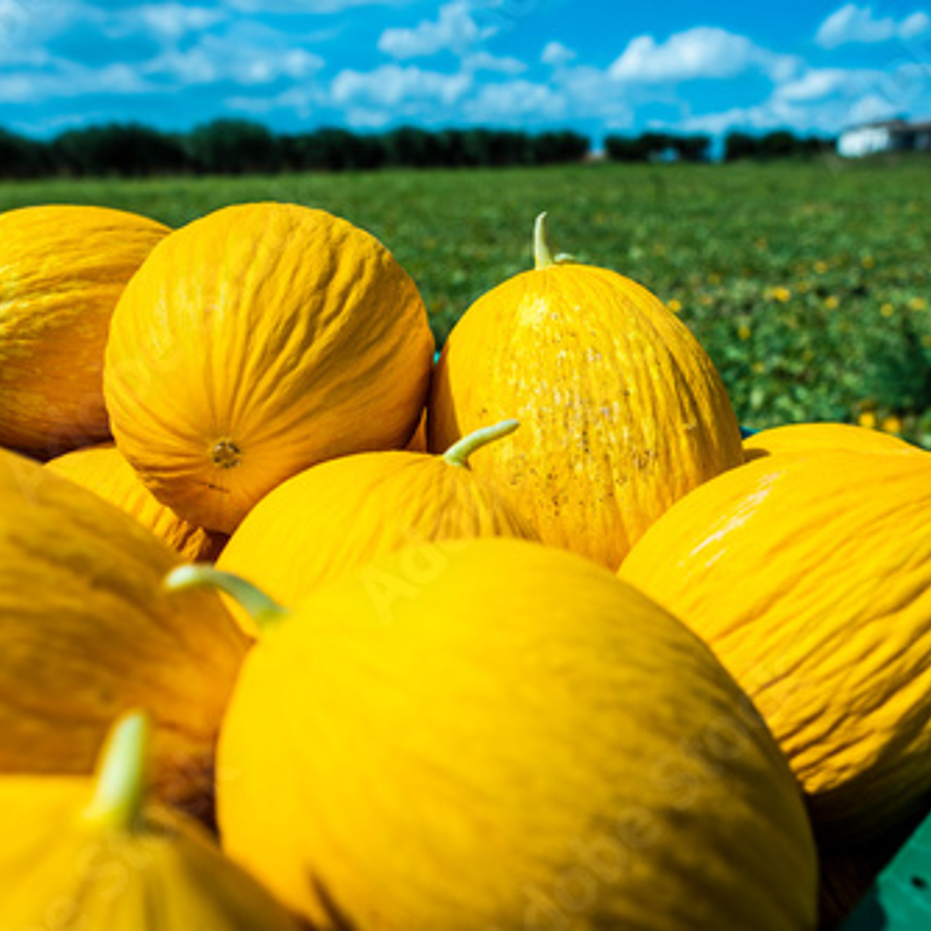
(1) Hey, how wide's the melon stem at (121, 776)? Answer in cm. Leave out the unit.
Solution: 1.4
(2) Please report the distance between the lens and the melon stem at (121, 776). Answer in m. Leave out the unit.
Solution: 0.289
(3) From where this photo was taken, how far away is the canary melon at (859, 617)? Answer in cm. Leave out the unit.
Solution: 43.0
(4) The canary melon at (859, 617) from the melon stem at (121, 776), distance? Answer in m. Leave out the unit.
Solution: 0.294
